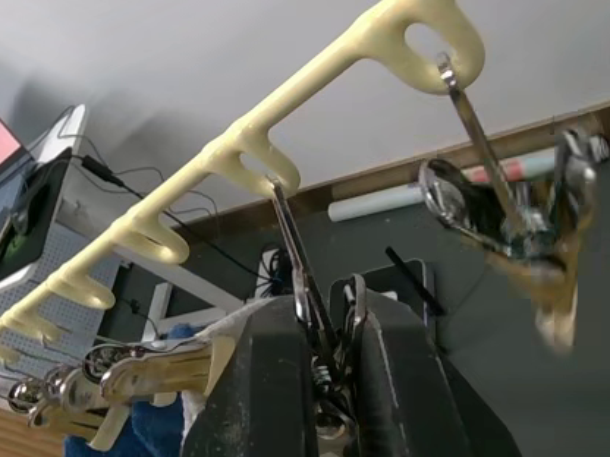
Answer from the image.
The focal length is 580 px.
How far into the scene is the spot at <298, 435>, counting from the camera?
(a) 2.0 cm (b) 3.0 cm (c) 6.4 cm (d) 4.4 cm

(c) 6.4 cm

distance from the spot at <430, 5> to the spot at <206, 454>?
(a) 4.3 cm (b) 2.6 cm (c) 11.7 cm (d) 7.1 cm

(d) 7.1 cm

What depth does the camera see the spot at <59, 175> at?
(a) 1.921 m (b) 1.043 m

(b) 1.043 m

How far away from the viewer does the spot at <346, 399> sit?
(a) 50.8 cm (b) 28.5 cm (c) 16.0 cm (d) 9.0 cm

(d) 9.0 cm

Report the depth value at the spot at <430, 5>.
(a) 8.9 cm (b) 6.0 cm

(a) 8.9 cm

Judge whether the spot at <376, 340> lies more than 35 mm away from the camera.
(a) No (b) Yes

(b) Yes

